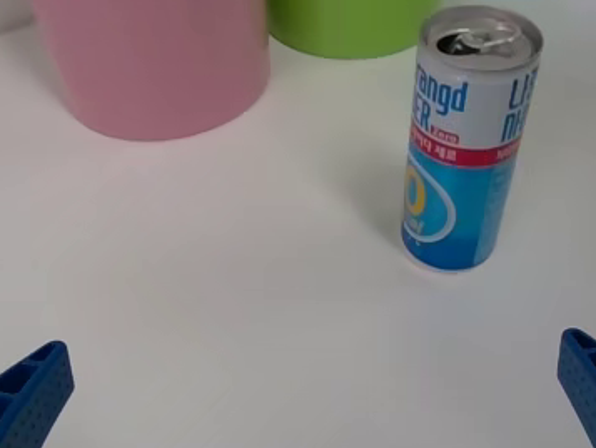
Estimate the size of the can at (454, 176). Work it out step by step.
Physical span ≈ 13.5 cm
Edges: (436, 268), (488, 8)
Apparent span = √((488 - 436)² + (268 - 8)²) = 265 px
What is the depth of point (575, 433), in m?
0.28
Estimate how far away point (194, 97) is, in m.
0.42
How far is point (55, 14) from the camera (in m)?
0.38
